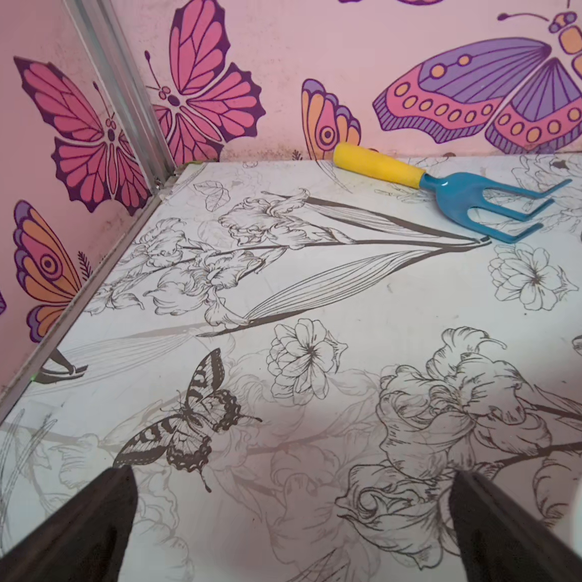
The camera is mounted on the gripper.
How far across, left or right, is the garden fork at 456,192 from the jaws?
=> Approximately 147 millimetres to the right.
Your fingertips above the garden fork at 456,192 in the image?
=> No.
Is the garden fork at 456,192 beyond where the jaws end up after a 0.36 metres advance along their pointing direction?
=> no
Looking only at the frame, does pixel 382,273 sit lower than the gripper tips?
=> No.
